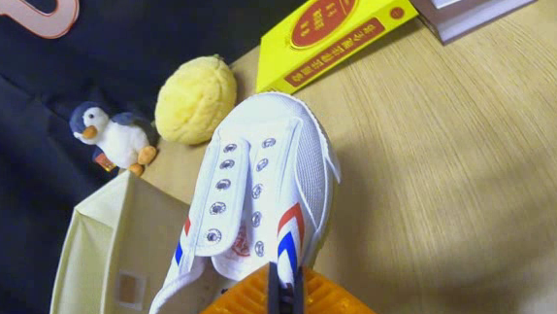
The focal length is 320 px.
how much behind the surface at (x=268, y=311) is the surface at (x=121, y=259)
Answer:
approximately 14 cm
how much behind the surface at (x=375, y=78) is the surface at (x=101, y=114)
Answer:
approximately 23 cm
how much behind the surface at (x=346, y=40) is the surface at (x=50, y=130)
Answer:
approximately 51 cm
Depth reading at the surface at (x=350, y=191)?
Answer:
approximately 33 cm
how far is it the surface at (x=346, y=40) to the surface at (x=101, y=114)
Answer:
approximately 55 cm
How far do you reckon the surface at (x=121, y=259) is from the surface at (x=268, y=311)?
Answer:
approximately 20 cm
